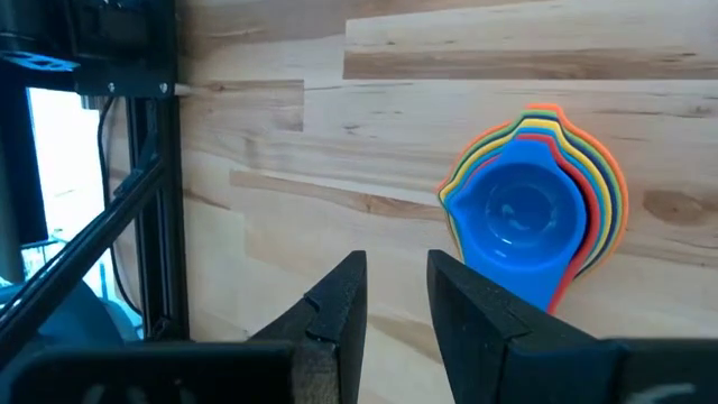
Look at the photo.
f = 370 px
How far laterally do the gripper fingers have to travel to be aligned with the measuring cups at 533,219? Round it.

right by 7 cm

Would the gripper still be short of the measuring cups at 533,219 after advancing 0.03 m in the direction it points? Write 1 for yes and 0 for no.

1

